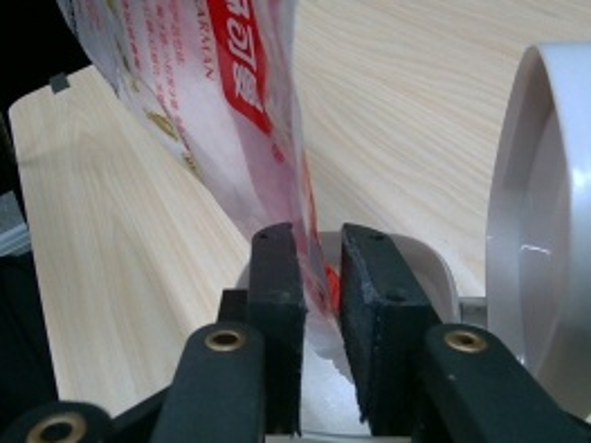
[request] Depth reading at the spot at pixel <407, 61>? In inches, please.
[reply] 17.4 inches
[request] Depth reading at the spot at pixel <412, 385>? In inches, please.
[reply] 3.1 inches
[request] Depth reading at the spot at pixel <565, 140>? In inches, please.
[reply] 3.2 inches
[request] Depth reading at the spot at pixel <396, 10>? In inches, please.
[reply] 20.3 inches
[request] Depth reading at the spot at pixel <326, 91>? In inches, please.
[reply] 17.3 inches
